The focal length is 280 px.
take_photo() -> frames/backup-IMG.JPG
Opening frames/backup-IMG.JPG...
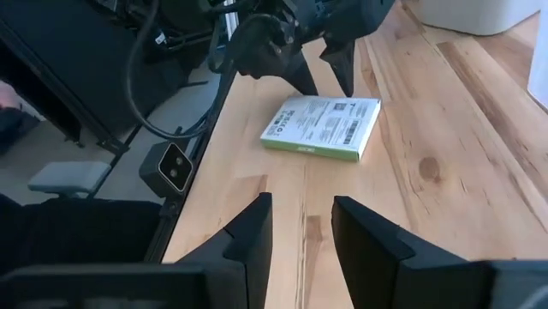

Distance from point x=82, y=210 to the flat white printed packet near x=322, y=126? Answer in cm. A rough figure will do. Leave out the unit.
58
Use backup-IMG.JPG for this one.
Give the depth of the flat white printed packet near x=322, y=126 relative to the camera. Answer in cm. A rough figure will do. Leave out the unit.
31
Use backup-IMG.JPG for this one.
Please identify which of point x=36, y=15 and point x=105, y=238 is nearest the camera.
point x=105, y=238
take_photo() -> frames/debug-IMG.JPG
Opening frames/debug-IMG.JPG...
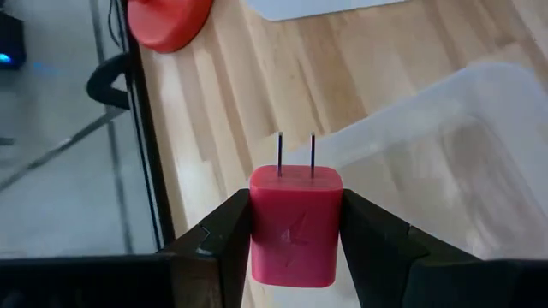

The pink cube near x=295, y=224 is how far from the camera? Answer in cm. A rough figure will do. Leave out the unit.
9
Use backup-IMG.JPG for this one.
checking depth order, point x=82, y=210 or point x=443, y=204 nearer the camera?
point x=443, y=204
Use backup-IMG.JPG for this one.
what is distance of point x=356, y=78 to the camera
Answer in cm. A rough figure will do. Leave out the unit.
38
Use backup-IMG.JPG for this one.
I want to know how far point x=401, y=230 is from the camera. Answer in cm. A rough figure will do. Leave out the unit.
7
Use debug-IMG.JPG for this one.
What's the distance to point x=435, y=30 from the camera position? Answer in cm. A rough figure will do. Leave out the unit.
24
